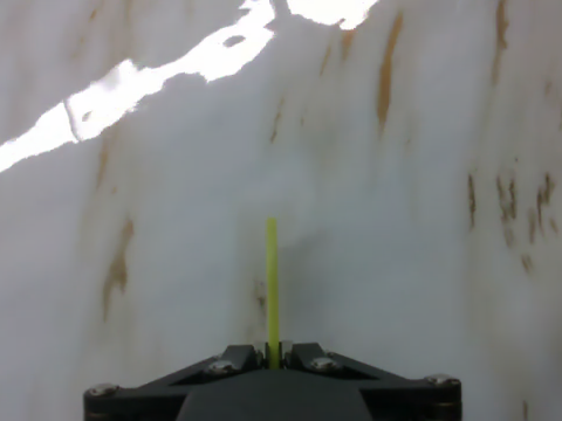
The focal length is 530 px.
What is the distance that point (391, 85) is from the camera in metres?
0.301

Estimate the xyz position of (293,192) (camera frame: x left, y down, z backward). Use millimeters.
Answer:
(-7, -10, -294)

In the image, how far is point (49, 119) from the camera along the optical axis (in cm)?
31.4

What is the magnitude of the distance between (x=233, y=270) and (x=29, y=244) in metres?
0.117

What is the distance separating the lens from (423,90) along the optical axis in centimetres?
29.9

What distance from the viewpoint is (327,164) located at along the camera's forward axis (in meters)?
0.296

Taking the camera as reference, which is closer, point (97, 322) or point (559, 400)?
point (559, 400)

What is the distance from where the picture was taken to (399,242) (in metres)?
0.284

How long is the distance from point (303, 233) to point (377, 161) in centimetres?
5.7

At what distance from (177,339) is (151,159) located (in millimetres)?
102

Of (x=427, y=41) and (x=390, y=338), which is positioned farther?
(x=427, y=41)

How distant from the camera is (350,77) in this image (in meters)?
0.304

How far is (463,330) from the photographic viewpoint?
273 millimetres

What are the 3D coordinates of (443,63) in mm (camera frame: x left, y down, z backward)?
(-92, -84, -301)

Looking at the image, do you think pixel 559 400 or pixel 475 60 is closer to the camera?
pixel 559 400

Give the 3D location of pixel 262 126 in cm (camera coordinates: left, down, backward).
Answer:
(1.0, -4.8, -30.3)

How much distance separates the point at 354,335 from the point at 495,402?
7.6 cm

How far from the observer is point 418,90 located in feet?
0.982

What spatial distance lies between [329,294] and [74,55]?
208 millimetres

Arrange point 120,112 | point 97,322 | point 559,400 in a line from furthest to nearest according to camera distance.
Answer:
point 120,112 → point 97,322 → point 559,400

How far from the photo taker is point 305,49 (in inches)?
12.20

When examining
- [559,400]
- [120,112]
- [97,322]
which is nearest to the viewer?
[559,400]

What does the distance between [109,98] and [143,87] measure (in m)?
0.021
